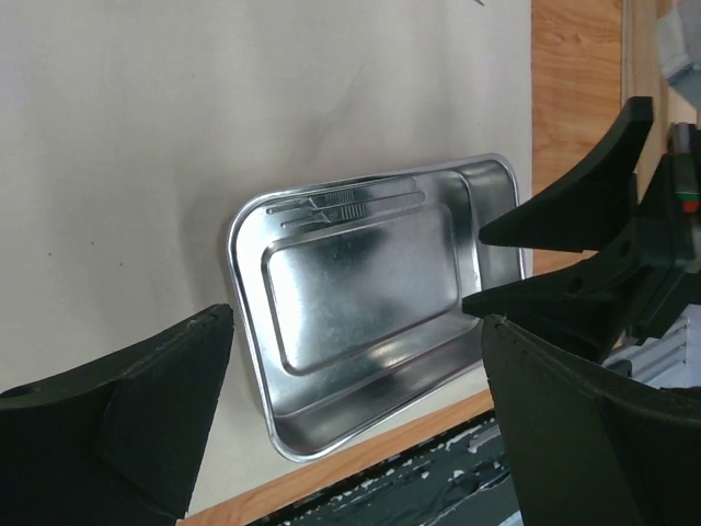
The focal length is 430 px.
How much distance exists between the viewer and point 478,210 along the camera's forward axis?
0.374 m

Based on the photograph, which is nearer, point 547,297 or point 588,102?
point 547,297

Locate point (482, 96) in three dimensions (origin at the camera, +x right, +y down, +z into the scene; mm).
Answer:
(109, -149, 372)

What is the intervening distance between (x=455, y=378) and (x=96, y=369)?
0.873 ft

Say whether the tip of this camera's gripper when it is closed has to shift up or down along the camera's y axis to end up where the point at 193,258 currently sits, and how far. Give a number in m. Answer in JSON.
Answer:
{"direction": "up", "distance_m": 0.024}

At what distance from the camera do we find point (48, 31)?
202 millimetres

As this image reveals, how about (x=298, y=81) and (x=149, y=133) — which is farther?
(x=298, y=81)

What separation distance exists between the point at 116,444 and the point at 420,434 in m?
0.322

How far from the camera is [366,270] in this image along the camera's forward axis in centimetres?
31.8

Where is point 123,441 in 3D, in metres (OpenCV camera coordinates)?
(-0.045, 0.034, 0.082)

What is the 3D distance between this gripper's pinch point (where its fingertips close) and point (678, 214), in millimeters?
130

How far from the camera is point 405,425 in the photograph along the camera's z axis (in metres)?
0.355

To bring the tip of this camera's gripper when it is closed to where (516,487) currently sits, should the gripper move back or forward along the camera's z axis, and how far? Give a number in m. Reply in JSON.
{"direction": "back", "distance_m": 0.035}

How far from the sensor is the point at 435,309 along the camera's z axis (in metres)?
0.361

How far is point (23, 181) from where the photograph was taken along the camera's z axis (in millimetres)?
201

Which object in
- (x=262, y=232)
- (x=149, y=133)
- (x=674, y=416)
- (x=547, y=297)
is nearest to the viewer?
(x=674, y=416)

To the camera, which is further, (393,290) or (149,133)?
(393,290)

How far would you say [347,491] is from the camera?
0.330 meters

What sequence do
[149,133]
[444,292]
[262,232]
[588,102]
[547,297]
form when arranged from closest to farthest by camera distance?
[547,297], [149,133], [262,232], [444,292], [588,102]

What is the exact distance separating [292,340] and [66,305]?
13.1 centimetres

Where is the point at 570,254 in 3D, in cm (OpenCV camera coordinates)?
(23.8, -1.4, 47.5)

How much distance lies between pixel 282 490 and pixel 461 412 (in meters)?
0.180

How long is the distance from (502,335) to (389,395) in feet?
0.630

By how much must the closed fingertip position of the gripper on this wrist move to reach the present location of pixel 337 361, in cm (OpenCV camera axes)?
(-1.3, 5.0, 16.1)

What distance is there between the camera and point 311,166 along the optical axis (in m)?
0.285

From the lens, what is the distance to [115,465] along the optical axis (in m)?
0.079

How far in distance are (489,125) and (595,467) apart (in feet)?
1.152
